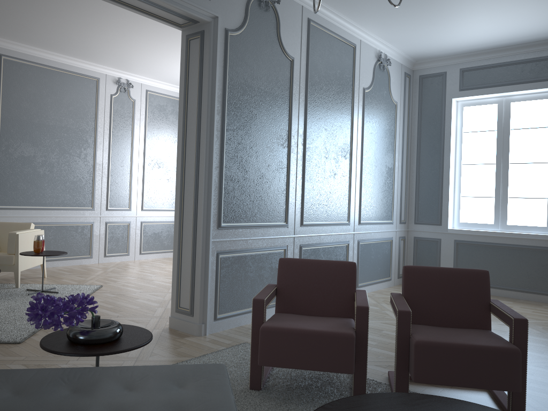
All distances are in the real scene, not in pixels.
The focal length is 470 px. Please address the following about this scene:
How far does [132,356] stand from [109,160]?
4.43 metres

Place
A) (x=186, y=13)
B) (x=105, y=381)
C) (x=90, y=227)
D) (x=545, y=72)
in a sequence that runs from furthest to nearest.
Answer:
(x=90, y=227) > (x=545, y=72) > (x=186, y=13) > (x=105, y=381)

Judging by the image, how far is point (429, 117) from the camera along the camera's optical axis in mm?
5796

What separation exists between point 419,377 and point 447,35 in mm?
3939

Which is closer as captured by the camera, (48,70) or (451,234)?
(451,234)

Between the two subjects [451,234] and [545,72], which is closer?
[545,72]

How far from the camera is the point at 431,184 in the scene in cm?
575

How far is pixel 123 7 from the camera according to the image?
3112mm

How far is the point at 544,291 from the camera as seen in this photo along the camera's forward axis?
16.2 feet

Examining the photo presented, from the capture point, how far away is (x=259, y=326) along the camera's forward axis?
2.35m

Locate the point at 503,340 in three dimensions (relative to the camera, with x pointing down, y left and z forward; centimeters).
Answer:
(65, -105, 217)

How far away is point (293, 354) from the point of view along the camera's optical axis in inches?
86.5

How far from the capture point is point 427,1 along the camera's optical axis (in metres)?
4.13

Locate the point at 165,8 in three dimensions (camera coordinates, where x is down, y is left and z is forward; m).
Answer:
(-1.23, 0.71, 3.09)

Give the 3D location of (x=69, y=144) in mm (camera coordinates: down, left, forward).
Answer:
(-702, 2711, 6283)

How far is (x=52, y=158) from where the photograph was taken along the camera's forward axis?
6119 mm

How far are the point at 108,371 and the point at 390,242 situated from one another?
4.43 m

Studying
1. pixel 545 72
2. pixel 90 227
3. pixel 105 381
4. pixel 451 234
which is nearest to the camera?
pixel 105 381

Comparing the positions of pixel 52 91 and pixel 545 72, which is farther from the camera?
pixel 52 91

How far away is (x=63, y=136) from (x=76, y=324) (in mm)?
5111

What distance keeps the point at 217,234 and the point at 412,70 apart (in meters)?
3.82

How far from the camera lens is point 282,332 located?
222cm

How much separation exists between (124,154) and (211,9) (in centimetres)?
409
